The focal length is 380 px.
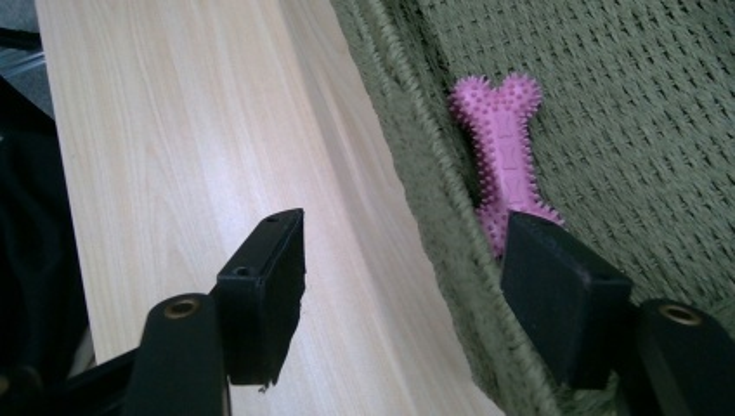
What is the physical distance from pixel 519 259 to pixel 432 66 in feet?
0.70

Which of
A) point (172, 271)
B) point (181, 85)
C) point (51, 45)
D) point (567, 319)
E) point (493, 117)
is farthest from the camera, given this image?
point (51, 45)

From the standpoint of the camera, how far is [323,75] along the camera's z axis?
0.28 m

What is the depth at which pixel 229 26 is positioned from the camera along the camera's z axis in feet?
1.00

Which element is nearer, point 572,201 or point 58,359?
point 572,201

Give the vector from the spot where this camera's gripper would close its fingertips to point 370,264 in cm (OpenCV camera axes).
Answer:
(-0.6, 2.8, 13.6)

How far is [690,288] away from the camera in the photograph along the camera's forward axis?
0.22m

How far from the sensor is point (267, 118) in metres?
0.28

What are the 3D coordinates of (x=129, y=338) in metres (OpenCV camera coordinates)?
(-0.161, 0.088, 0.254)

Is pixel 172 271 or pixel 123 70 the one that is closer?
pixel 172 271

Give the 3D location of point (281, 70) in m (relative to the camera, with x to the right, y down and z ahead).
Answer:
(-0.065, -0.107, 0.289)

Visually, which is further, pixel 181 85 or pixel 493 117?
pixel 181 85

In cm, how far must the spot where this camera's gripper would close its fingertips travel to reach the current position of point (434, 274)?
13.9

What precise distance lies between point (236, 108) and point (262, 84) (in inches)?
1.07

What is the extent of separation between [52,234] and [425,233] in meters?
0.34

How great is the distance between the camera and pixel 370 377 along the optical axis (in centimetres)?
23.3

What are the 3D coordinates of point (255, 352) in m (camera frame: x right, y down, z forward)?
(-0.022, 0.028, 0.073)

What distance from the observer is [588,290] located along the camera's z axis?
6.9 centimetres

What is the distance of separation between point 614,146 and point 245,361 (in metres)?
0.26

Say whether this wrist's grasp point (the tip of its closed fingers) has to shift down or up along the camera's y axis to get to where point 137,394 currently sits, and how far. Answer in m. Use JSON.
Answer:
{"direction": "down", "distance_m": 0.017}

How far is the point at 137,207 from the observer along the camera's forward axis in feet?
0.91

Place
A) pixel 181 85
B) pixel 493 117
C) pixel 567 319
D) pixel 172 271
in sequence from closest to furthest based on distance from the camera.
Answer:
pixel 567 319
pixel 493 117
pixel 172 271
pixel 181 85

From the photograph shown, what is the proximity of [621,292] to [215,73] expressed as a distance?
30.6cm

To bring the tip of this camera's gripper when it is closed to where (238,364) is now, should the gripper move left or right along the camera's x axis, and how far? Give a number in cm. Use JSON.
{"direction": "left", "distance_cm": 3.4}

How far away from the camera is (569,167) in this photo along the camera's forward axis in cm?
24.7

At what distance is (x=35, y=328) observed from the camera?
30.6 centimetres
